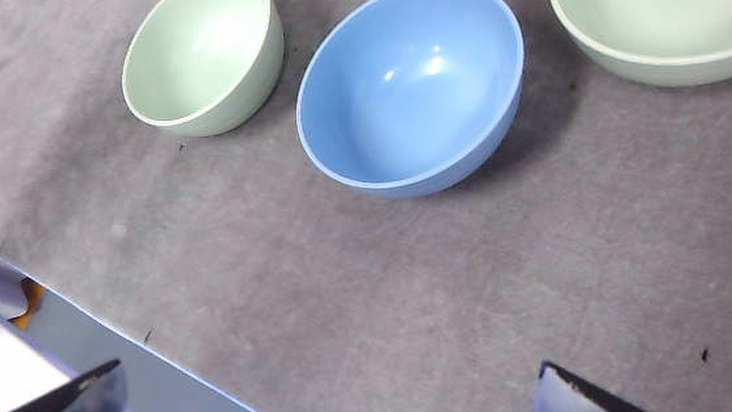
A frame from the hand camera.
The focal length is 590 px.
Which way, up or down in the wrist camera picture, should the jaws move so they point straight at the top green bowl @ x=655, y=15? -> Up.
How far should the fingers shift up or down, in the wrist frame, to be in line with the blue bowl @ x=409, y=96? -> 3.2cm up.
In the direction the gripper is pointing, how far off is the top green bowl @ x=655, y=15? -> Approximately 24.7cm.
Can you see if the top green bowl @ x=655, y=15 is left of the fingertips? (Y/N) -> N.
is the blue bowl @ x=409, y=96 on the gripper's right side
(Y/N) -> Y.
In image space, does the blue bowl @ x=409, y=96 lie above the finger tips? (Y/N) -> Y.
